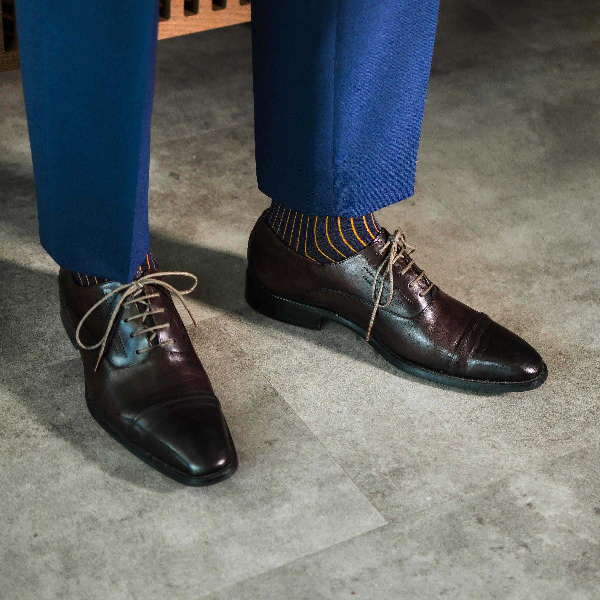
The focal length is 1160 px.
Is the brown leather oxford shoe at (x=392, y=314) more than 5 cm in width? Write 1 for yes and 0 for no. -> 1
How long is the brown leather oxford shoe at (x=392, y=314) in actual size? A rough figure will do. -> 28 cm
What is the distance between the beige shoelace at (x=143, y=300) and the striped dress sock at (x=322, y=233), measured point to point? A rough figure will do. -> 17 cm
